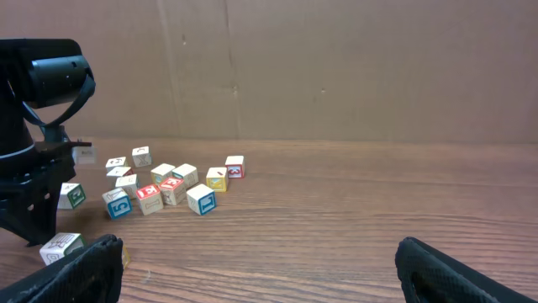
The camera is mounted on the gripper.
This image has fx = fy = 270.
If a sideways scanning beam hits the animal cube near (65, 242) after the A-lettered cube near (148, 194), is it travelling toward the left or right?

left

If you pan a magnifier downward starting at the photo's top edge, which of the A-lettered cube near (148, 194) or the animal cube near (65, 242) does it pass over first?

the A-lettered cube

A curtain drawn across the picture starting from the right side would cover which first, the A-lettered cube near (148, 194) or the animal cube near (65, 242)?

the A-lettered cube

